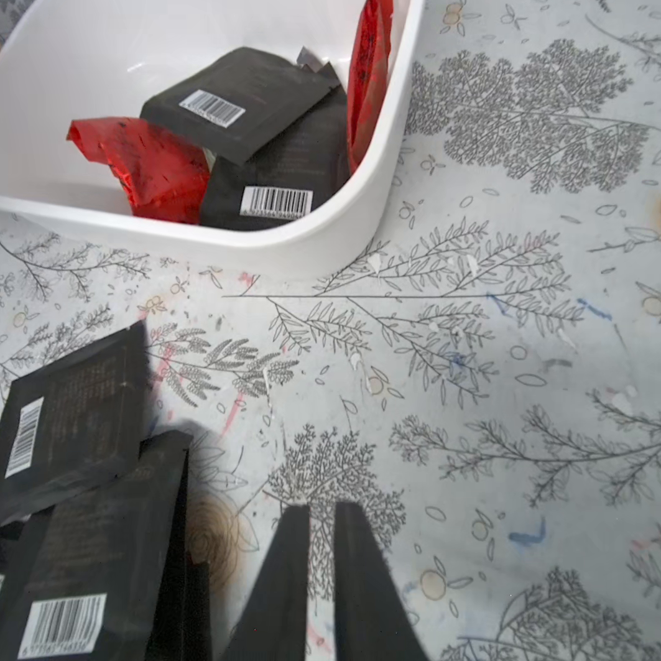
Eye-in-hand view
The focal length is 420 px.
Operator: Nudging the barcode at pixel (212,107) sideways with fingers on its right side in the camera's view: toward the gripper or away from the gripper? Answer in JSON.
Robot: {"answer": "away from the gripper"}
Operator: On a centred gripper, which side is a bumper pad against the barcode least needed, left or right? Answer in JSON.
Robot: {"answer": "right"}
